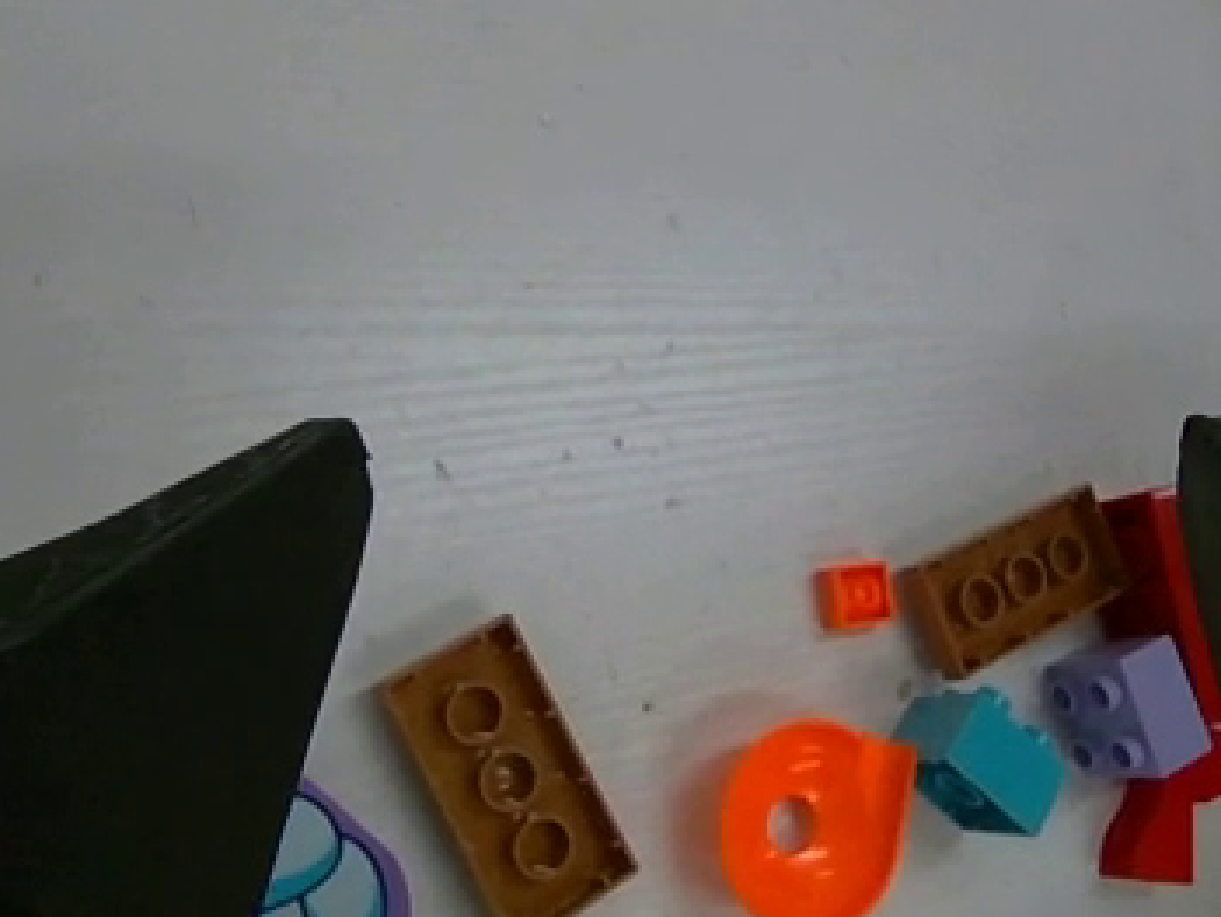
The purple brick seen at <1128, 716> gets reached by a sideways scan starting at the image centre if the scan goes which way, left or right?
Right.
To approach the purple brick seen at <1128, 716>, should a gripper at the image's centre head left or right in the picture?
Right.
